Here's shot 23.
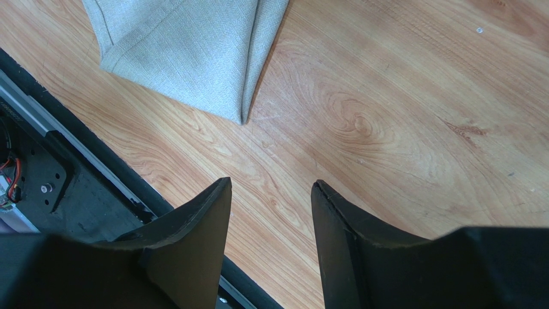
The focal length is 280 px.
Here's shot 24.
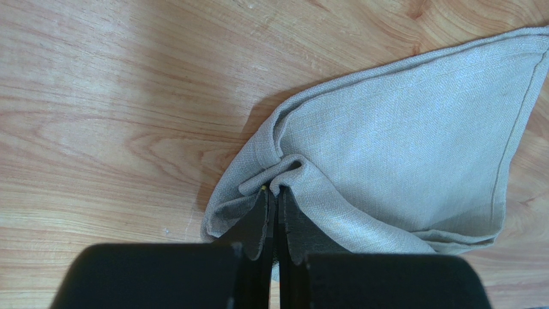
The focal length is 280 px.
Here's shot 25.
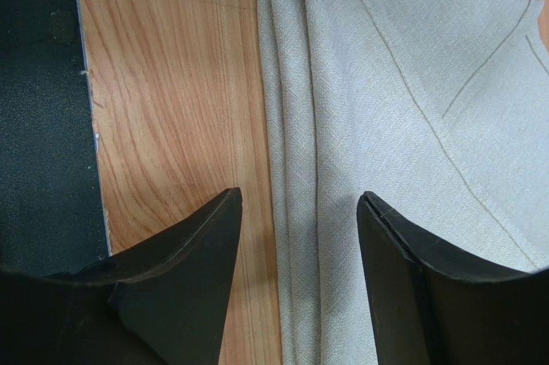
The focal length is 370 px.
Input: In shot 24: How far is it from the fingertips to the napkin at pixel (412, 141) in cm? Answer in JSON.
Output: {"result_cm": 9.5}
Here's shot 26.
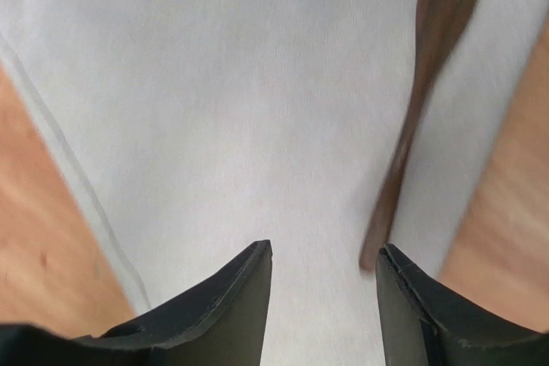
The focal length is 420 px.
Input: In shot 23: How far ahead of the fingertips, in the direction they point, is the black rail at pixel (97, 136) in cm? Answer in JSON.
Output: {"result_cm": 10.7}
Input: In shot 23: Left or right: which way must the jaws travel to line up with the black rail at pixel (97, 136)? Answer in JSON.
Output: {"result": "left"}
